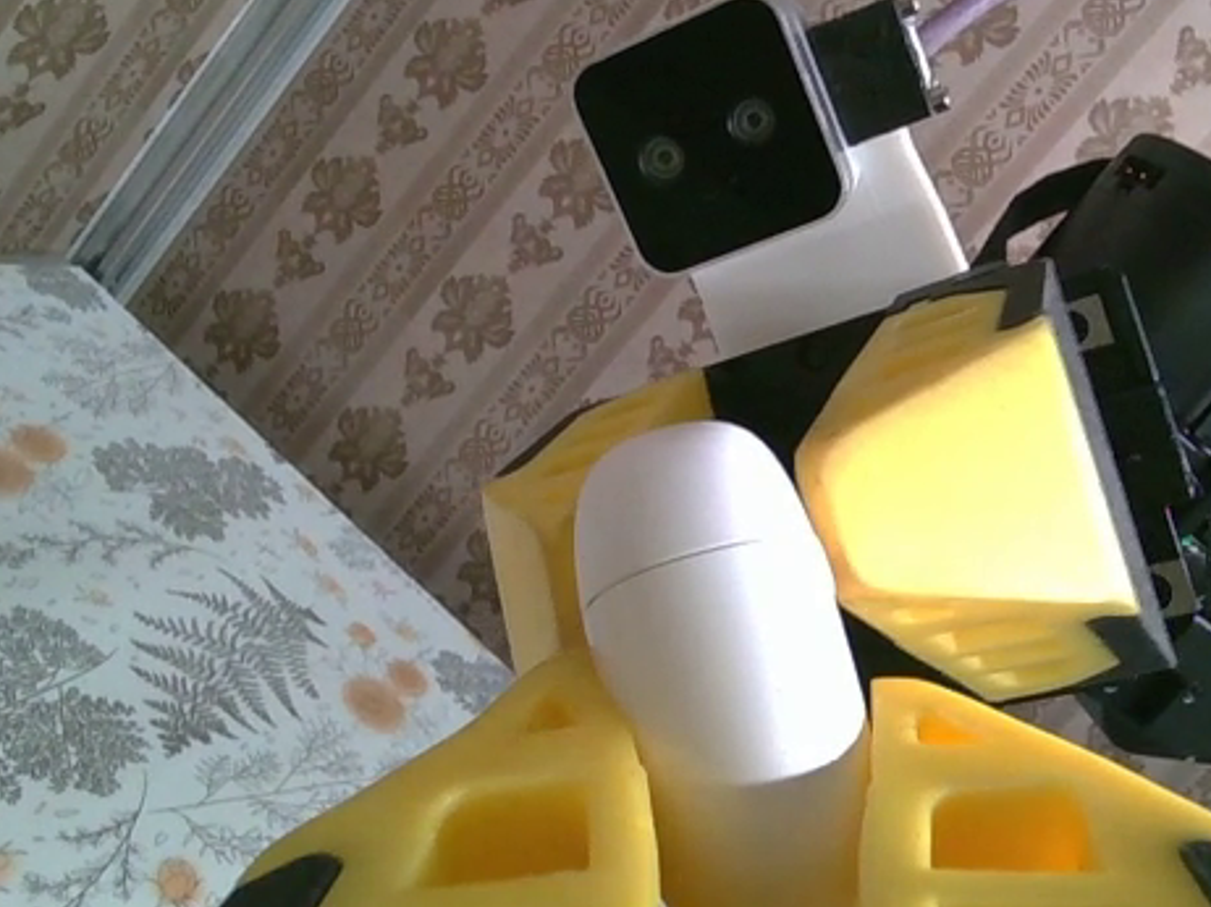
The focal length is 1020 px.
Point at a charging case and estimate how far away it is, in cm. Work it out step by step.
Pixel: (719, 619)
Edges: (627, 715), (849, 651)
Size in the image = √((849 - 627)² + (715 - 651)²) = 231 px
Real size ≈ 1.8 cm
Distance from the camera = focal length × real size / size in the image = 1020 × 1.8 / 231 = 7.9 cm
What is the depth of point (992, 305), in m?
0.14
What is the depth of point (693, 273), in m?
0.19
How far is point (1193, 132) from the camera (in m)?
0.70
